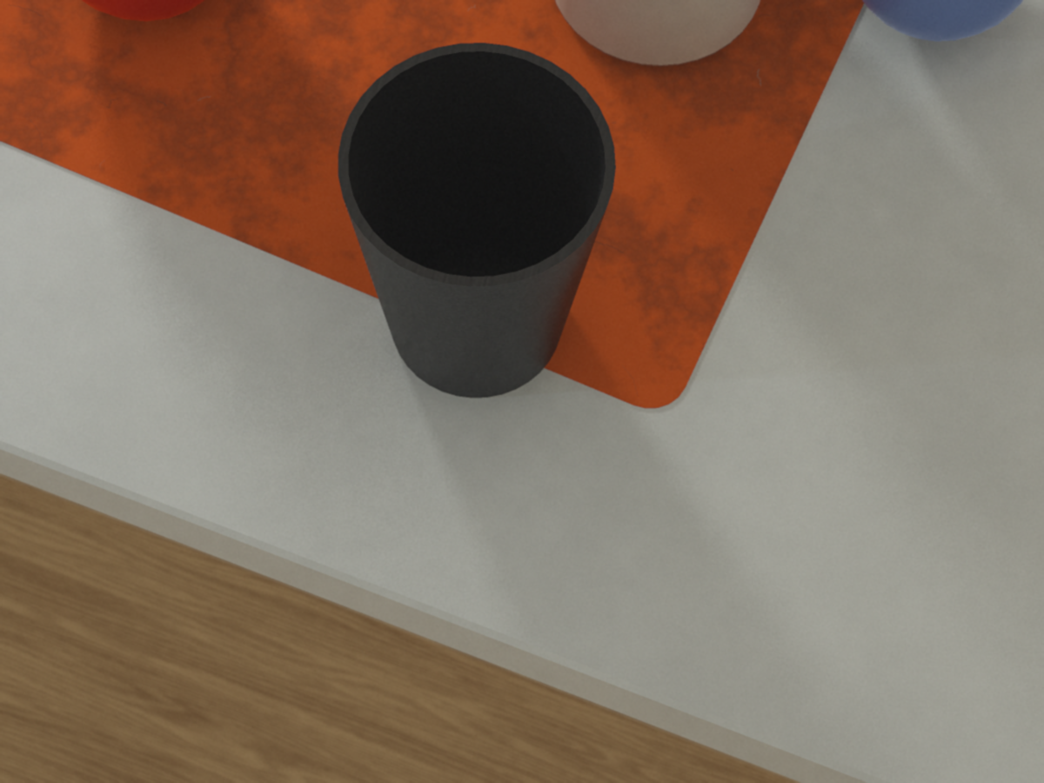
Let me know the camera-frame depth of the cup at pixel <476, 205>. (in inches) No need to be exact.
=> 31
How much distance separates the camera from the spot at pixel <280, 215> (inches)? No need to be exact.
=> 32
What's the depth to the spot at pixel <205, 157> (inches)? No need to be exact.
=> 33
